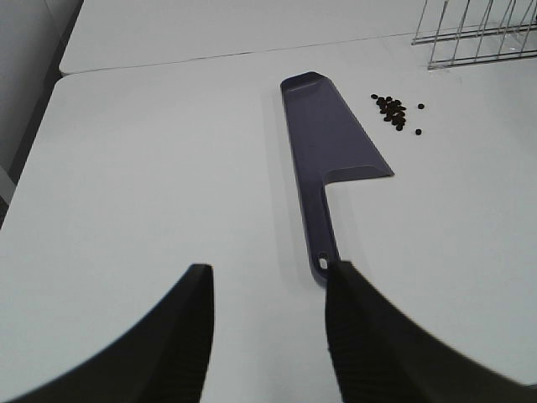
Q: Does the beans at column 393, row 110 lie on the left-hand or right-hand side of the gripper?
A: Right
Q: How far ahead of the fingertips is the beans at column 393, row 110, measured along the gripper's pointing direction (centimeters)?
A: 34.1 centimeters
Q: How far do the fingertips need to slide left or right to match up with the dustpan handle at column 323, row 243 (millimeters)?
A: 50 millimeters right
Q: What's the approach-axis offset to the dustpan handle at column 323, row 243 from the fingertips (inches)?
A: 8.1 inches
